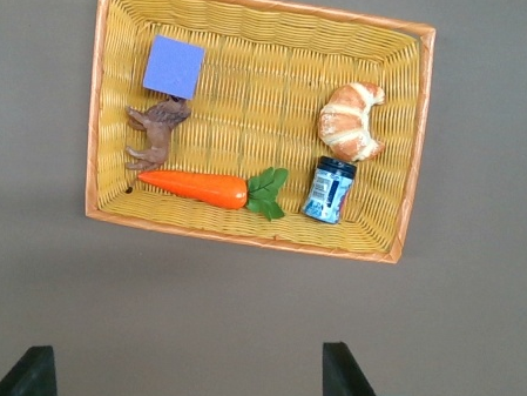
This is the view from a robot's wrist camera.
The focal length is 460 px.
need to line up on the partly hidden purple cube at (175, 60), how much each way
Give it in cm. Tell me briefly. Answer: Shift 3.8 cm left and 16.0 cm up.
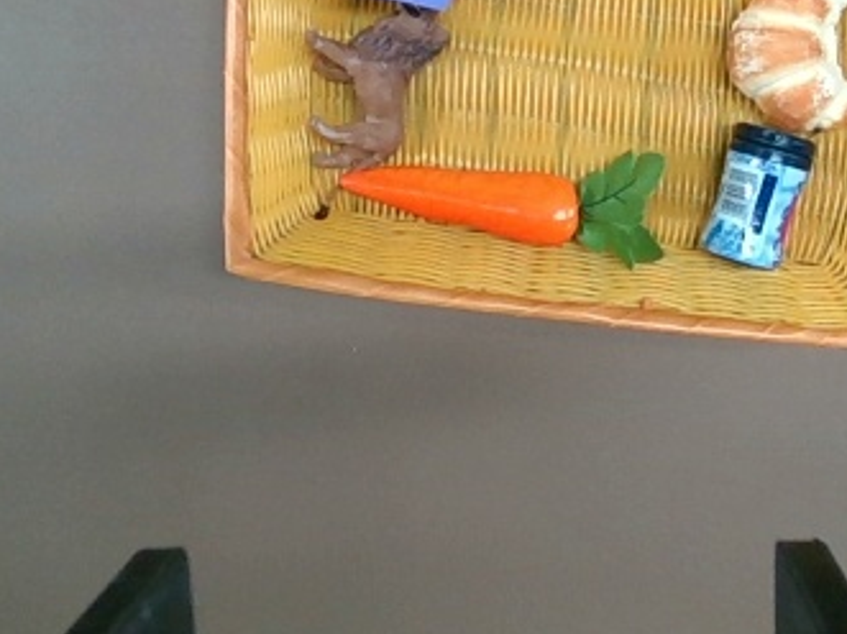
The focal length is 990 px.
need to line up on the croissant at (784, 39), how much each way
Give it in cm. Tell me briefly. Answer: Shift 14.3 cm right and 10.2 cm up.
